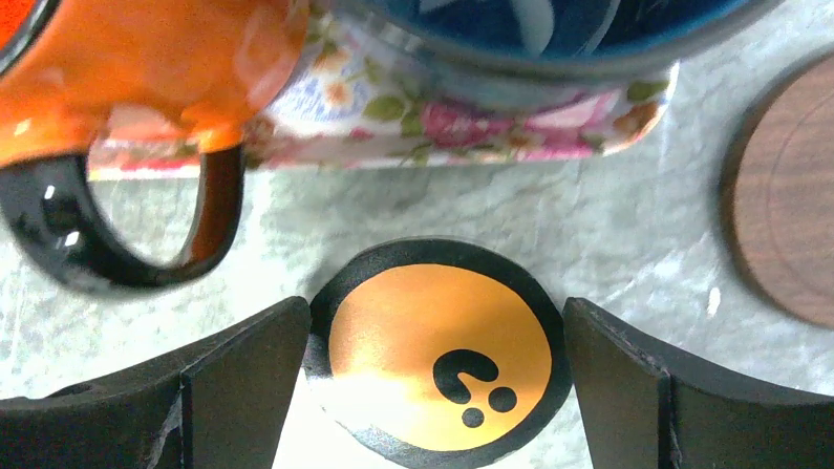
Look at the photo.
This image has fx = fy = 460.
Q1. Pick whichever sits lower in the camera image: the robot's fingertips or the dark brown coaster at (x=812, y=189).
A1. In the camera image, the robot's fingertips appear lower than the dark brown coaster at (x=812, y=189).

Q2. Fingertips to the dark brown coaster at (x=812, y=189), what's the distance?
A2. From the fingertips, the distance to the dark brown coaster at (x=812, y=189) comes to 125 mm.

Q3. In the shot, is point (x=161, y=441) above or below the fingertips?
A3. In the shot, point (x=161, y=441) is below the fingertips.

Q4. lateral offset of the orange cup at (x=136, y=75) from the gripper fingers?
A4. I need to move sideways to line up with the orange cup at (x=136, y=75), and the move is 48 mm to the left.

